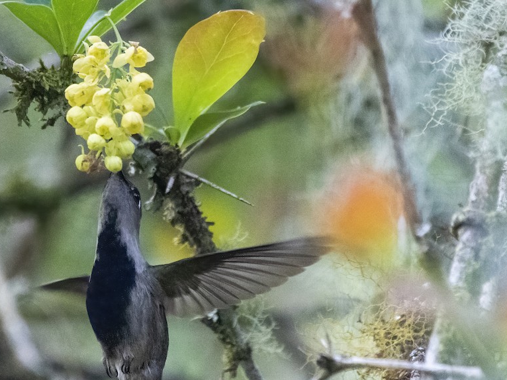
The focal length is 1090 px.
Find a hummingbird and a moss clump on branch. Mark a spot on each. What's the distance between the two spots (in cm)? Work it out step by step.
Hummingbird: at (161, 295), depth ≈ 38.5 cm
Moss clump on branch: at (44, 92), depth ≈ 34.2 cm
Gap in the image plane ≈ 7.6 cm
Depth gap = 38.5 − 34.2 = 4.3 cm
Straight-line distance = √(gap in the image plane² + depth gap²) = √(7.6² + 4.3²) = 8.7 cm
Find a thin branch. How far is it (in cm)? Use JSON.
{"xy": [342, 367], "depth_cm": 31.6}
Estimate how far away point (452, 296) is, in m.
0.36
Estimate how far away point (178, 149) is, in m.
0.34
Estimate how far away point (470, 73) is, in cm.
38.7
